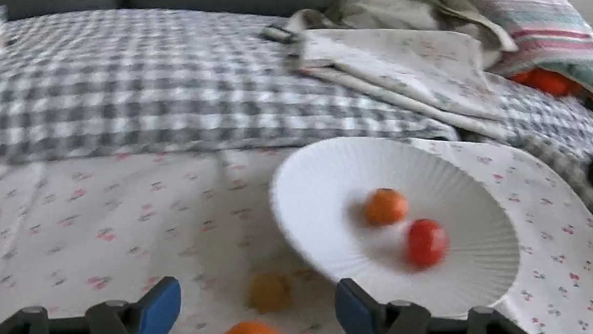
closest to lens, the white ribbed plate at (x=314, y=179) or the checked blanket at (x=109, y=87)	The white ribbed plate.
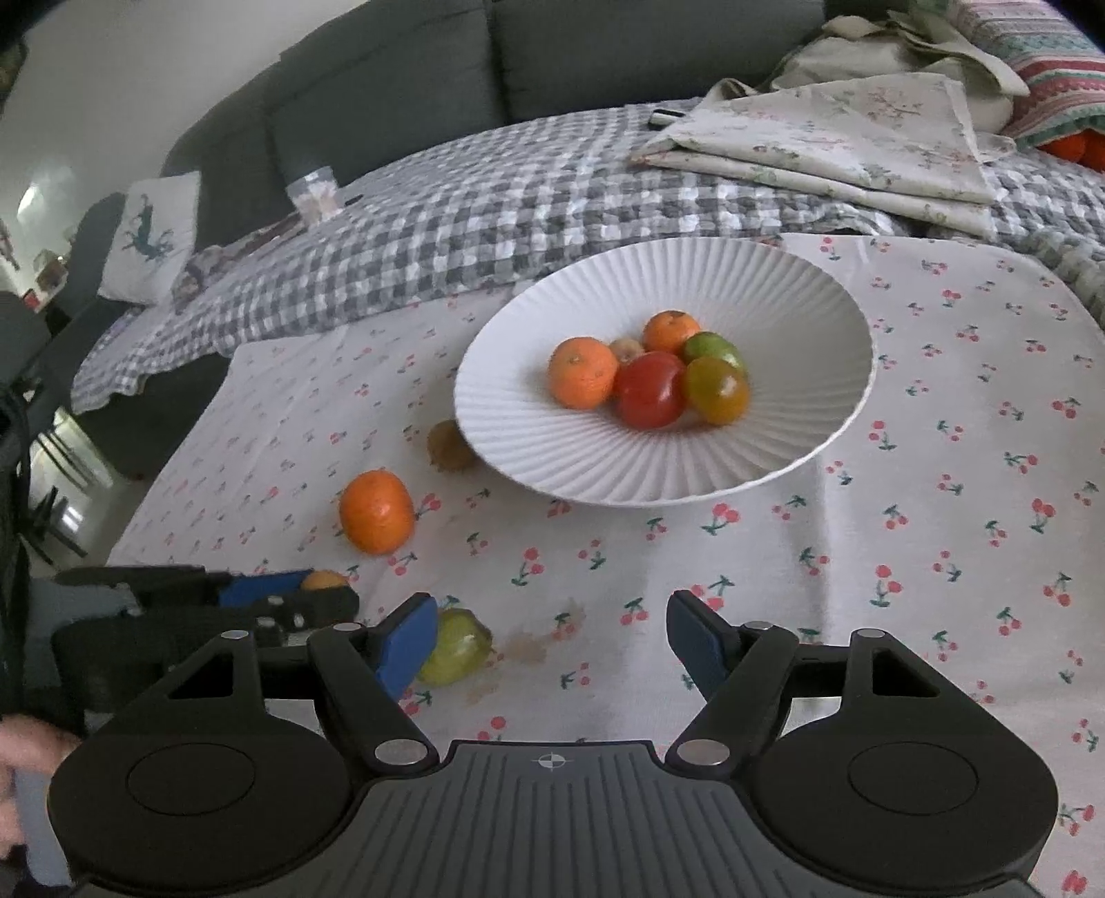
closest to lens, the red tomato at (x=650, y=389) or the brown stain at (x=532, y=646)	The brown stain.
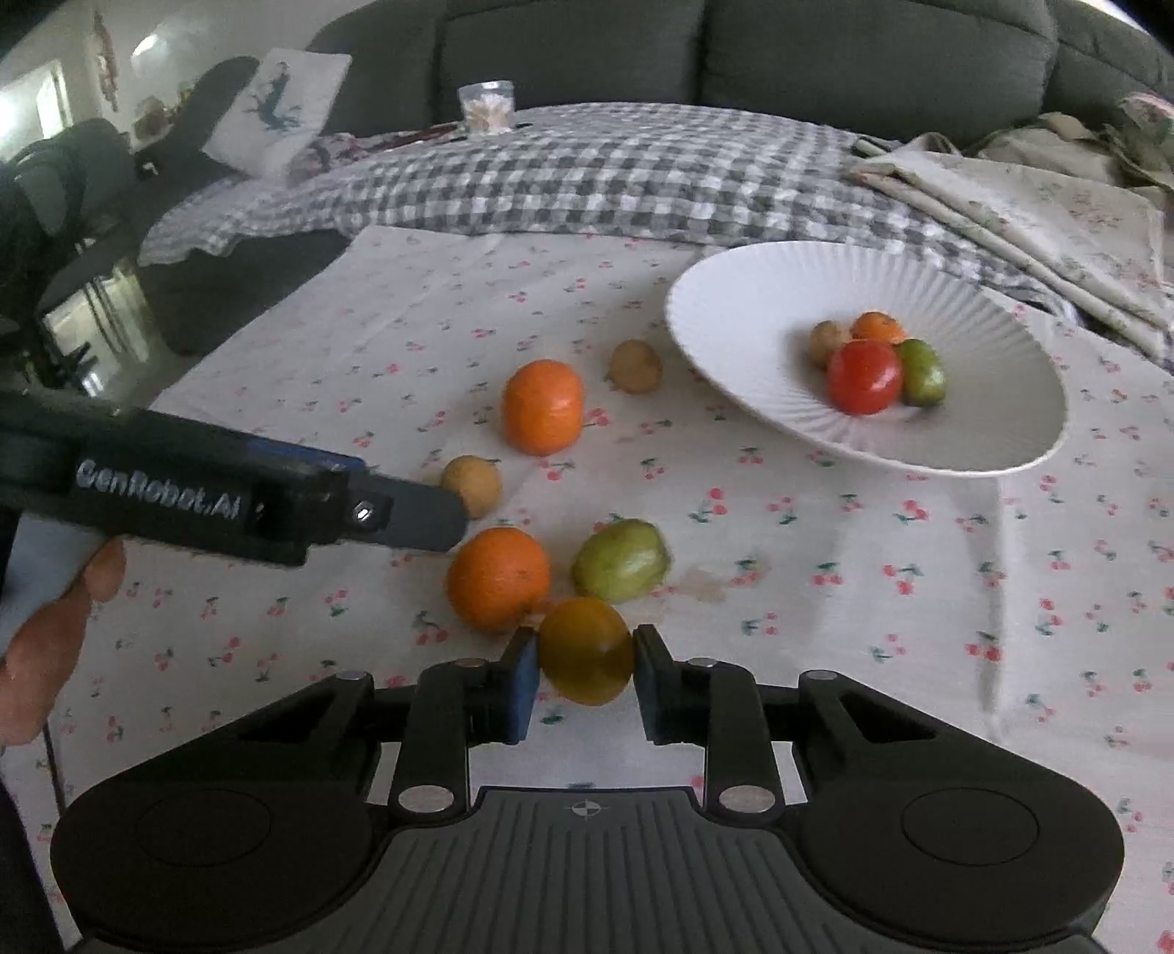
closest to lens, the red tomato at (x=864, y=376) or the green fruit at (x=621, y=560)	The green fruit.
